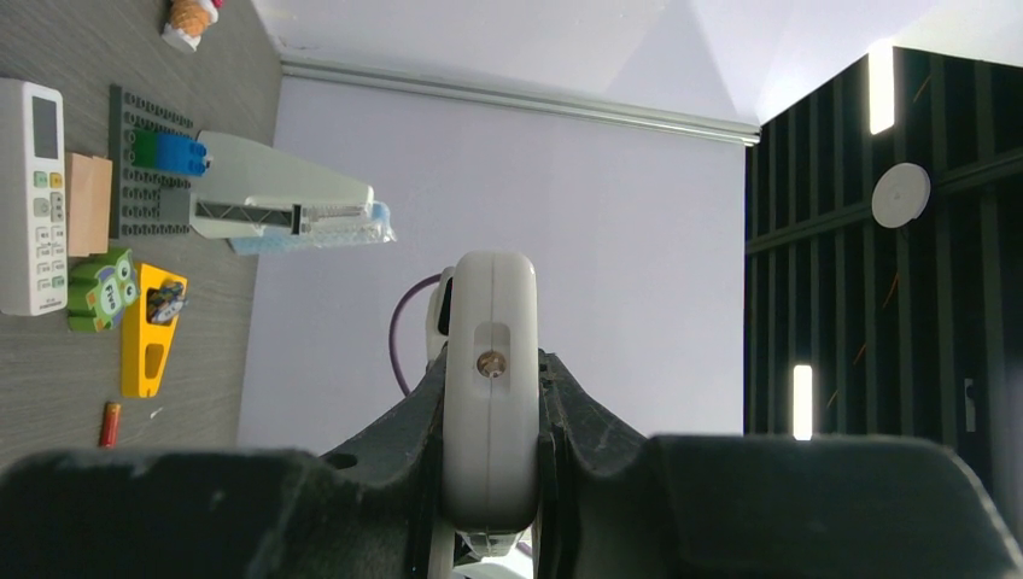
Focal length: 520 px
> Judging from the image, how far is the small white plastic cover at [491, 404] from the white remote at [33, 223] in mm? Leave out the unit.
393
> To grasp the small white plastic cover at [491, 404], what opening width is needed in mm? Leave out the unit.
16
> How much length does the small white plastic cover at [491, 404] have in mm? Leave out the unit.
51
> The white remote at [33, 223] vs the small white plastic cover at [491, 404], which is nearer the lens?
small white plastic cover
